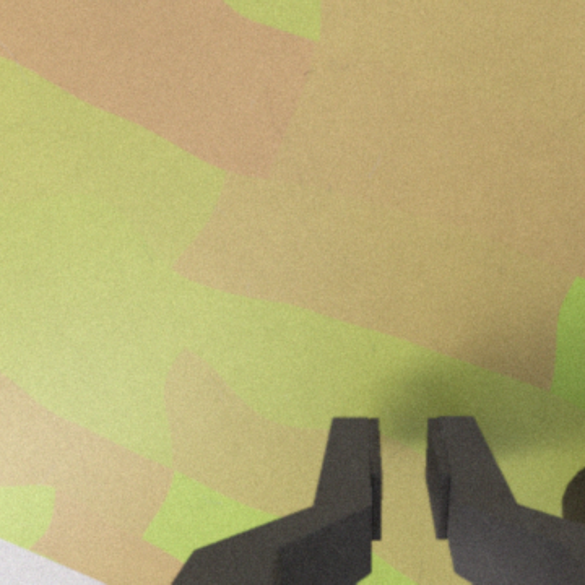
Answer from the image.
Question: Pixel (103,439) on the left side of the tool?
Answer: yes

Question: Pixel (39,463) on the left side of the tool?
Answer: yes

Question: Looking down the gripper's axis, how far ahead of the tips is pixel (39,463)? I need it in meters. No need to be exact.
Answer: About 0.02 meters.

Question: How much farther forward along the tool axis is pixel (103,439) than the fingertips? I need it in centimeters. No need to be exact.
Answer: Approximately 2 centimeters.

